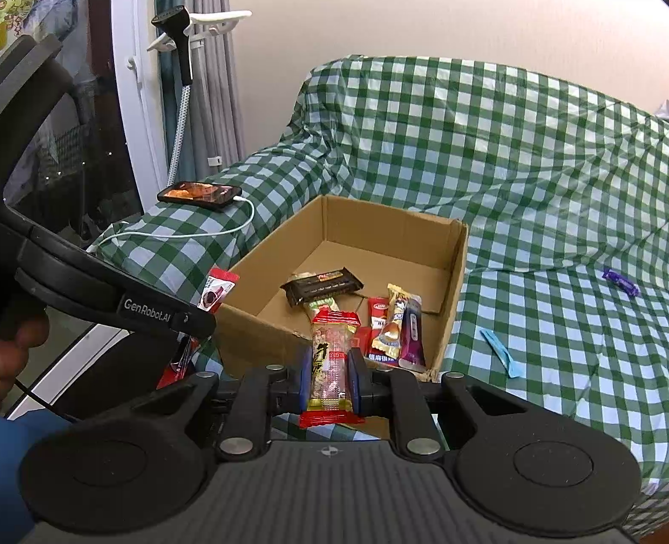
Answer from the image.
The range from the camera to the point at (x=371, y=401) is 9 centimetres.
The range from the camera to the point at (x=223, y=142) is 107 centimetres.
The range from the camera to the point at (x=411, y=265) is 58 centimetres.
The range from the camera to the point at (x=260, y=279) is 47 centimetres.
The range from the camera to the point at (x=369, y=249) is 62 centimetres.
